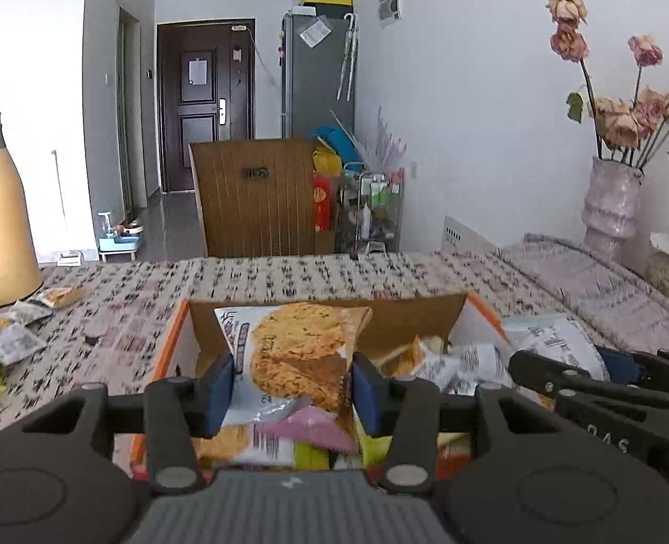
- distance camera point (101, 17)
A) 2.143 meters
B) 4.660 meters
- A) 2.143 meters
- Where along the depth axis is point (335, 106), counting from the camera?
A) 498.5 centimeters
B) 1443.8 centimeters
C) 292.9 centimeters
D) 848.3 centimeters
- C) 292.9 centimeters
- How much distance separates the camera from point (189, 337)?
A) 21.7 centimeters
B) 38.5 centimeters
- B) 38.5 centimeters
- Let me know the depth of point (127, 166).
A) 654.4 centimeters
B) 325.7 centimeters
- B) 325.7 centimeters
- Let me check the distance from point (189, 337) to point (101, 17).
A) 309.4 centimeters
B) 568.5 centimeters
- A) 309.4 centimeters
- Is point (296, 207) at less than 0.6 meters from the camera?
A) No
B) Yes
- A) No
